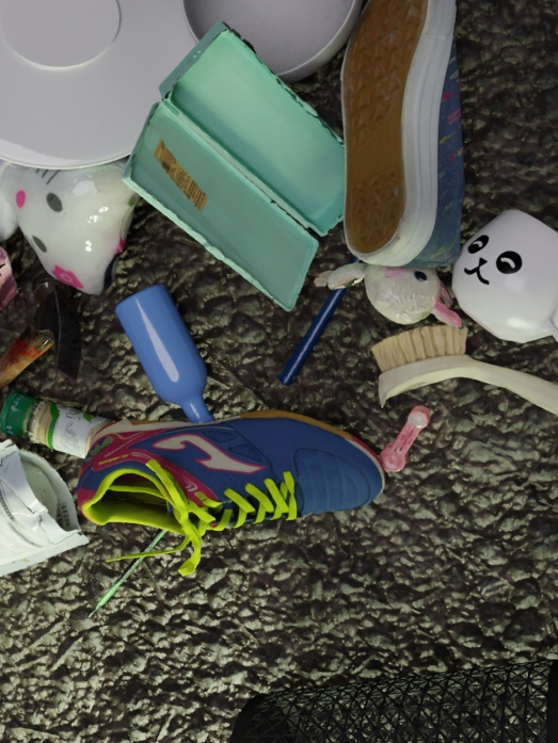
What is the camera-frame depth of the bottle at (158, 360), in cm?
81.2
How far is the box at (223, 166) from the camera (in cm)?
71.5
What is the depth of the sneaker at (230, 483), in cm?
77.1
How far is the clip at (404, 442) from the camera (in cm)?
77.7
